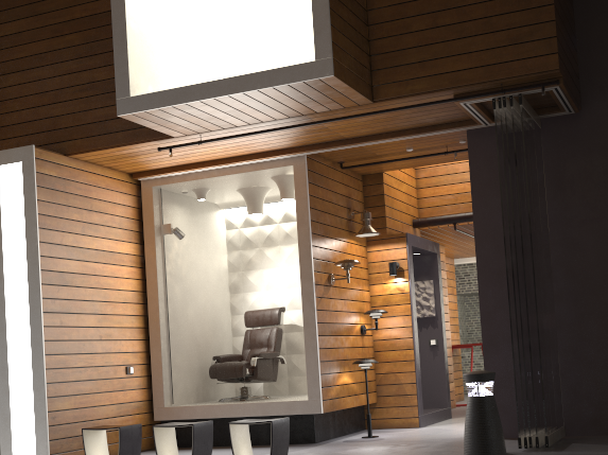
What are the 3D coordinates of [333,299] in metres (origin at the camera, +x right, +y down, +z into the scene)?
(0.32, 0.78, 10.15)

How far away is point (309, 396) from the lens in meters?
9.57

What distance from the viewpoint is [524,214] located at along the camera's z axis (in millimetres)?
8046

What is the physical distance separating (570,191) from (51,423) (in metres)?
5.36

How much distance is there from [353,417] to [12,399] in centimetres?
388

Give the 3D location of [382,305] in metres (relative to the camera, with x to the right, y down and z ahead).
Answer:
(0.94, 0.94, 11.18)

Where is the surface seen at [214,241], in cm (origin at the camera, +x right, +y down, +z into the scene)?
(-111, 18, 1177)

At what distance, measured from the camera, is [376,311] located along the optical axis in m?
10.7

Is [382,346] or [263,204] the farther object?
[263,204]

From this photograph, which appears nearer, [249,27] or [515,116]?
[515,116]

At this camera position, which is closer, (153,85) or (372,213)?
(153,85)

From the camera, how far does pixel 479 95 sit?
7.97m

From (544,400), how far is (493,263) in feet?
5.99

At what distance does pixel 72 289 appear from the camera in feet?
30.7

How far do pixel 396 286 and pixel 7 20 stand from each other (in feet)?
16.9

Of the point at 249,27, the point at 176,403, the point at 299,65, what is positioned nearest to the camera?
the point at 299,65

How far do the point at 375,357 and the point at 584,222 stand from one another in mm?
3353

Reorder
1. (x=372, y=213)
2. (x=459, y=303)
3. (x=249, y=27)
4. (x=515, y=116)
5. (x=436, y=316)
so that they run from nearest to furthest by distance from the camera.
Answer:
(x=515, y=116) → (x=249, y=27) → (x=372, y=213) → (x=436, y=316) → (x=459, y=303)

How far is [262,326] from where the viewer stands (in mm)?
11279

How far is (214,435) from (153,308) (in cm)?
156

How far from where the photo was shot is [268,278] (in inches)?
462

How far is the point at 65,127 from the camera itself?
378 inches

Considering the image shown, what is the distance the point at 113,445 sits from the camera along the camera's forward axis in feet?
31.5
